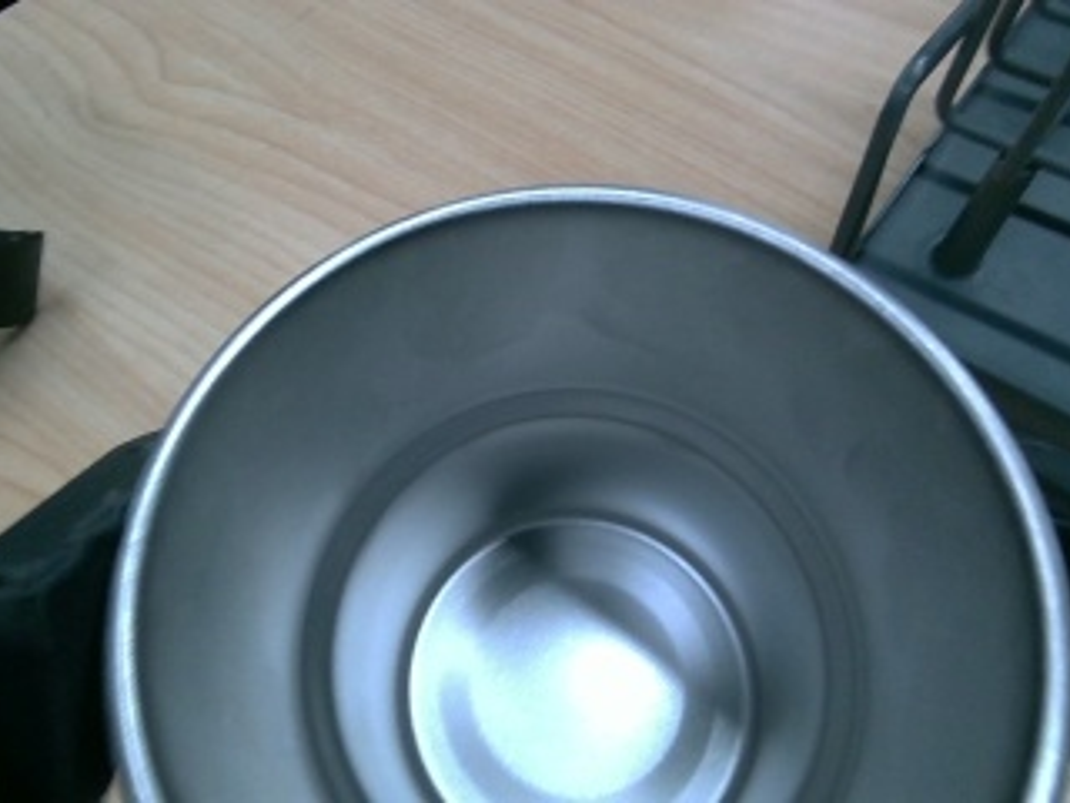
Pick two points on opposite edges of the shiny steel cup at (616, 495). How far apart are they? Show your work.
Actual size ≈ 7.1 cm
Opposite edges: (135, 495), (1041, 495)
Apparent size = 1041 - 135 = 906 px
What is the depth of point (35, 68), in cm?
25.4
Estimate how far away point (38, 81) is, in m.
0.25
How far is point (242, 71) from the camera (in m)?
0.24
